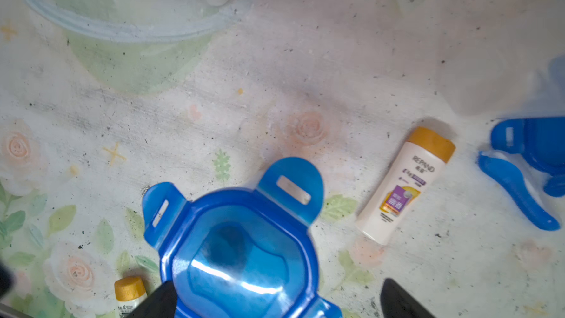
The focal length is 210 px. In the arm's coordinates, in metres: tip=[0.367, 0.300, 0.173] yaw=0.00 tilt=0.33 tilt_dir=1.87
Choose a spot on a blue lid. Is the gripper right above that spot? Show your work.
Blue lid: at (233, 243)
Where the gripper would land: (281, 267)
Offset right in the image: about -0.024 m
Offset up in the image: about 0.012 m
Image right, in the arm's axes = (cos(yaw), sin(yaw)) = (cos(0.00), sin(0.00)) = (1.000, 0.000)
Image up, in the arm's axes = (-sin(yaw), cos(yaw)) = (0.000, 1.000)
Move = offset right * image right + offset up * image up = -0.024 * (1.000, 0.000) + 0.012 * (0.000, 1.000) = (-0.024, 0.012) m
Target = tip + move = (0.367, 0.300) + (-0.024, 0.012) = (0.343, 0.312) m
Length of the move = sqrt((-0.024)^2 + 0.012^2) = 0.027 m
Lined up (within 0.02 m)? 0.027 >= 0.02, so no
